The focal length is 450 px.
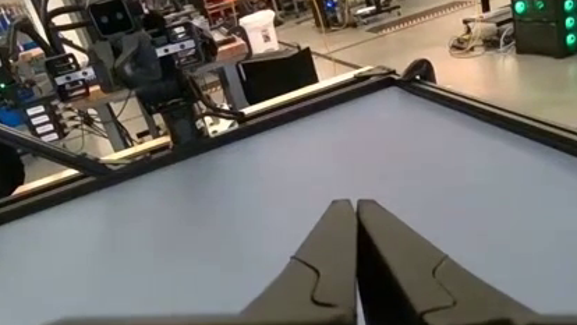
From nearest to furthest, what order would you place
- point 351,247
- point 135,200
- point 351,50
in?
point 351,247 < point 135,200 < point 351,50

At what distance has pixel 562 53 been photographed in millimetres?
3009

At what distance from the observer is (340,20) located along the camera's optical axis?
4.63 metres

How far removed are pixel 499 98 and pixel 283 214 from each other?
263.6 centimetres

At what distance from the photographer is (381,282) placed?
0.08 metres

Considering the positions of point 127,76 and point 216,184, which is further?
point 216,184

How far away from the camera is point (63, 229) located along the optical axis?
24.69 inches

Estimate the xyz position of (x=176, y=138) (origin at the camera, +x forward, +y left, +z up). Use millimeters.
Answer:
(739, 179, 39)

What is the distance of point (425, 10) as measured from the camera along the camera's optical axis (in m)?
4.91

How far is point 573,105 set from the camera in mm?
2364

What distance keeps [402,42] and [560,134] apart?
4.16 meters

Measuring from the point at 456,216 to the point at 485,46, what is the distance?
3.82 meters

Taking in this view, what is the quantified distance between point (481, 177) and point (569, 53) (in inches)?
127.24

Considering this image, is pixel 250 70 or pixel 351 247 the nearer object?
pixel 351 247

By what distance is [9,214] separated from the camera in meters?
0.71

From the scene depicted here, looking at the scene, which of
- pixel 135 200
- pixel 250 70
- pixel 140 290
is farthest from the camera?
pixel 250 70

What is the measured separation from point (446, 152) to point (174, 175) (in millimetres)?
399

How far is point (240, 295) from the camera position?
1.260ft

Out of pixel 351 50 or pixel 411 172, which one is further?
pixel 351 50

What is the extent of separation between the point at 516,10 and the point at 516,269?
348.1cm

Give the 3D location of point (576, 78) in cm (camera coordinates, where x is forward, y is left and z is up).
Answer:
(265.1, -174.1, 50.6)

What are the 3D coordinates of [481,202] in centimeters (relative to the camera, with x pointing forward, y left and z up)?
(39.9, -17.2, -3.6)

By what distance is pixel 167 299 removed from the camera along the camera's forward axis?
40.9cm
